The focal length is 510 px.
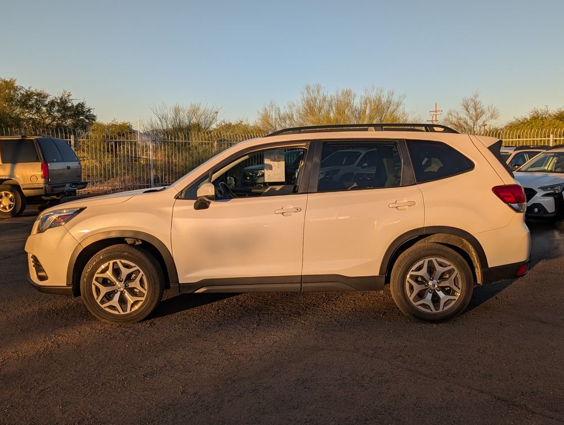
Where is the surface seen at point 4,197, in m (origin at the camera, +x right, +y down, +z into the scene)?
(-6.85, -0.36, 12.66)

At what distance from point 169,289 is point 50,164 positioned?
29.1 feet

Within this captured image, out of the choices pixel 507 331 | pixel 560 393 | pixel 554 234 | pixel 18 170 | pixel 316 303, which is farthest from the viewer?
pixel 18 170

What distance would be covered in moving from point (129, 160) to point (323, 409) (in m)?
18.0

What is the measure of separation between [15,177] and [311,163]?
32.8 feet

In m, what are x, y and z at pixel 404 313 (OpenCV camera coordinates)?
(1.22, 1.01, 5.10)

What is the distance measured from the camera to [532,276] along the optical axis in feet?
22.0

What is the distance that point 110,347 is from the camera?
4.45 meters

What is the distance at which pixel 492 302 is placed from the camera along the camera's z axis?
5.63 metres

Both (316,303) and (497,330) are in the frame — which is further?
(316,303)

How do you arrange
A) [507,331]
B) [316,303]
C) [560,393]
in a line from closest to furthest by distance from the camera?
[560,393], [507,331], [316,303]

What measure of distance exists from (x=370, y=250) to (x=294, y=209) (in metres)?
0.83

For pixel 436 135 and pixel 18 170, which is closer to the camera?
pixel 436 135

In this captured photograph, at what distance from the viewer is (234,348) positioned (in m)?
4.38

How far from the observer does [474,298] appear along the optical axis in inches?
228

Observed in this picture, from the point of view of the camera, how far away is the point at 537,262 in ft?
24.6

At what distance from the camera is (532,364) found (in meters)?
4.00

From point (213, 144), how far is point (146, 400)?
18.8 meters

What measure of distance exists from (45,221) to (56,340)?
4.02 feet

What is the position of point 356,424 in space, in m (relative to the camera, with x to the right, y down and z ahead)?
(0.45, 1.30, 3.15)

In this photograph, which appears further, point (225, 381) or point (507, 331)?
point (507, 331)

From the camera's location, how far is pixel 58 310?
5.51 metres

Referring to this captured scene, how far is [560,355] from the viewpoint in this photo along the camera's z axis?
13.6 ft
